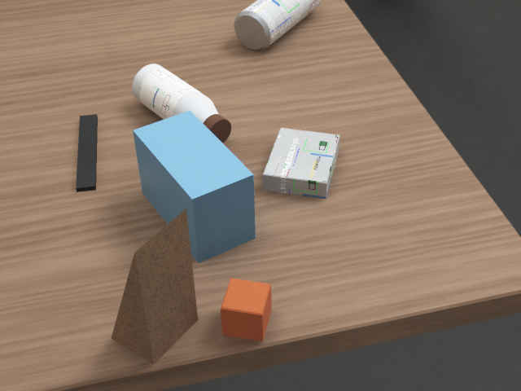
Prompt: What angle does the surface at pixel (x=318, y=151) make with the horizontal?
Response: 0 degrees

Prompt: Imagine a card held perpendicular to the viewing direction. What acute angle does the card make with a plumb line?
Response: 40 degrees

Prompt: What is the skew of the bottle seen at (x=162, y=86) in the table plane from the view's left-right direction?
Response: 49 degrees

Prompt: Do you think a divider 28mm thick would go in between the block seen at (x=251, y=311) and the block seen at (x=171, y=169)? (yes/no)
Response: Yes

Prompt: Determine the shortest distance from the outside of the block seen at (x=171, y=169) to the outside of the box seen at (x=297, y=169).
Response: 41mm

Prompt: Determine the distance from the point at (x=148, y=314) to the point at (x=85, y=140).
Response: 307mm

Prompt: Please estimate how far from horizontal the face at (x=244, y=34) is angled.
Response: 90 degrees

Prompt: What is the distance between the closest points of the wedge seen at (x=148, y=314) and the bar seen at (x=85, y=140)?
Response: 159mm

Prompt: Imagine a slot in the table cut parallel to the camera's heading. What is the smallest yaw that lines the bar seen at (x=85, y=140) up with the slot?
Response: 8 degrees

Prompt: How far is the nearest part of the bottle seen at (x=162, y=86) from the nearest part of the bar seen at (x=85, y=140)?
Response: 45mm

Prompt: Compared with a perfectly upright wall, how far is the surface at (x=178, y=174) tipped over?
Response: 89 degrees

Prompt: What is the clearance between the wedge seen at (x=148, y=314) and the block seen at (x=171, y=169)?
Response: 50mm

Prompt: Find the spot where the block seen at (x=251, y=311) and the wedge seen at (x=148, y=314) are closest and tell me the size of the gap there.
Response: 24mm

